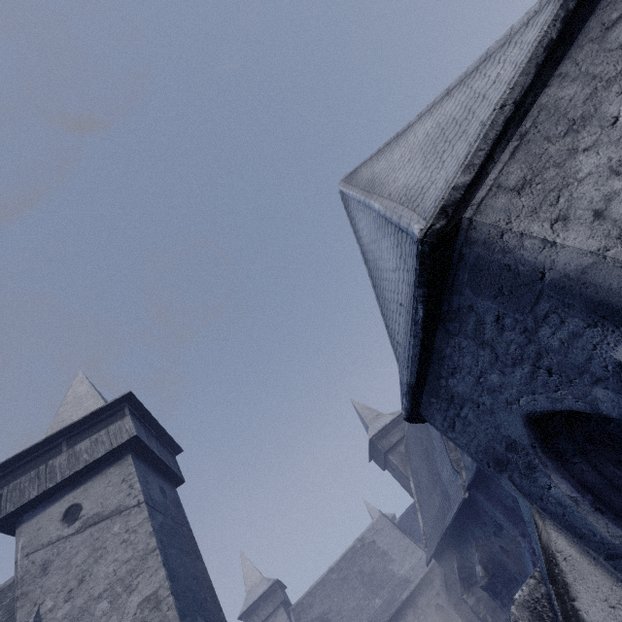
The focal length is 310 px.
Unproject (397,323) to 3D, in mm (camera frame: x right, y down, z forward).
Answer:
(1252, 177, 4527)

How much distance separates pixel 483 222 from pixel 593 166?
69cm

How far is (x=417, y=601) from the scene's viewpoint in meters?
25.6

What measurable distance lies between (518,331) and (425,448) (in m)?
18.7

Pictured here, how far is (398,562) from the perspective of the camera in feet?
93.6

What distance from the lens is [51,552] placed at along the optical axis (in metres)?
7.75

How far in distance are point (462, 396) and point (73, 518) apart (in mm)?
10391

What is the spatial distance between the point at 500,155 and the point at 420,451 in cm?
2124

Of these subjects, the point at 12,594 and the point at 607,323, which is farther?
the point at 12,594

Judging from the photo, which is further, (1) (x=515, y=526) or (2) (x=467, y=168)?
(1) (x=515, y=526)

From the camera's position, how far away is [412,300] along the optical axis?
3.31 m

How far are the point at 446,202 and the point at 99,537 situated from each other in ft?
34.9

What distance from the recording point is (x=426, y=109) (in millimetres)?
4660

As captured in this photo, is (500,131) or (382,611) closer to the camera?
(500,131)

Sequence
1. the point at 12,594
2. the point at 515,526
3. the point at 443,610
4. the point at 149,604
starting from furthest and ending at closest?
the point at 443,610 → the point at 515,526 → the point at 12,594 → the point at 149,604

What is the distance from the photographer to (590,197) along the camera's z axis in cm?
202

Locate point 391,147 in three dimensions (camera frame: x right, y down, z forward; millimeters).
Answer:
(1387, -2832, 5379)

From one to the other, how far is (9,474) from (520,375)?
1302 centimetres

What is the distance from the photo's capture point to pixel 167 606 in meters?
6.68

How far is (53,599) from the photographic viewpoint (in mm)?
7055

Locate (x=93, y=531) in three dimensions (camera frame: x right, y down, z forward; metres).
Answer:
(-5.56, 5.64, 7.96)

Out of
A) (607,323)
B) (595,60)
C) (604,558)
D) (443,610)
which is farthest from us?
(443,610)

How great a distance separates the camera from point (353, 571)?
97.8 feet
